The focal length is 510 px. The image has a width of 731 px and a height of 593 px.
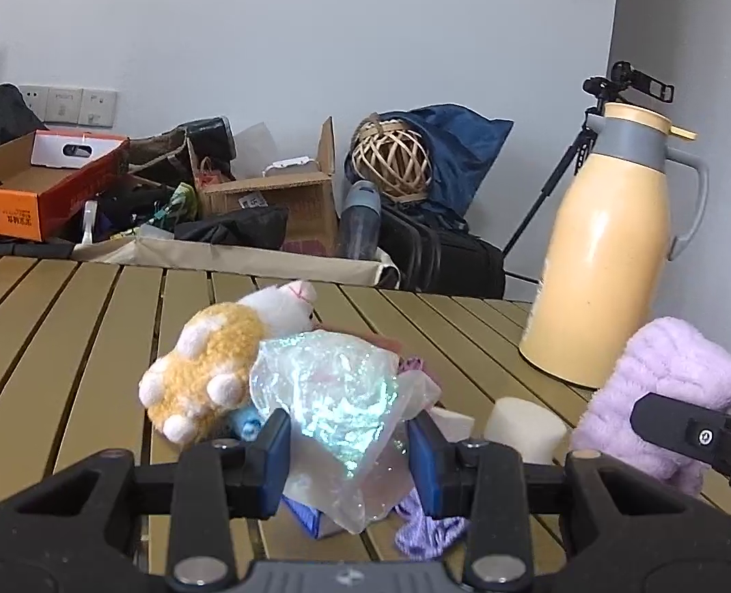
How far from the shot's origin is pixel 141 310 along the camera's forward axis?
505 millimetres

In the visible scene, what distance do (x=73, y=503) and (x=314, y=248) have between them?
2.600 ft

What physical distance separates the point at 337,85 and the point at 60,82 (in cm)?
68.0

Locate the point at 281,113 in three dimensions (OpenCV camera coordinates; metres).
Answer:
(-0.202, -0.441, 1.166)

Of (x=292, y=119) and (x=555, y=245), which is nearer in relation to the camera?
(x=555, y=245)

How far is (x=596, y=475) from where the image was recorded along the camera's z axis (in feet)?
0.275

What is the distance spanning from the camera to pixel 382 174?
1.149 metres

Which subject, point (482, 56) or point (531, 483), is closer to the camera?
point (531, 483)

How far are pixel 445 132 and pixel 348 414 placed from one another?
111.7 centimetres

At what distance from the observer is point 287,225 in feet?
2.780

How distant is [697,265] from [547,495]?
2608mm

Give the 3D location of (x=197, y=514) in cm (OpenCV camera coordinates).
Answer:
(-2.6, 3.4, 7.2)

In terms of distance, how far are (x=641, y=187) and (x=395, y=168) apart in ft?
2.371

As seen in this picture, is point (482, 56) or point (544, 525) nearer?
point (544, 525)

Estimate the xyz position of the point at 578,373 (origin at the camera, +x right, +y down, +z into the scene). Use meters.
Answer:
(0.233, 0.084, 0.523)

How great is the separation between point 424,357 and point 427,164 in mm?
726

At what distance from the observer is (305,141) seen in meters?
1.207

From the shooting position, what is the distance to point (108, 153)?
0.796 m

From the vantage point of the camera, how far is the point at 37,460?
9.92 inches

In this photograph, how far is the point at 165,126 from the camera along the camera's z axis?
109.0cm

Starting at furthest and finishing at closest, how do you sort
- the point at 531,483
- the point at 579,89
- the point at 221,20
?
1. the point at 579,89
2. the point at 221,20
3. the point at 531,483

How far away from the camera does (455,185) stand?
3.748ft

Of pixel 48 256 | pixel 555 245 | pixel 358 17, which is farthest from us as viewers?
pixel 358 17
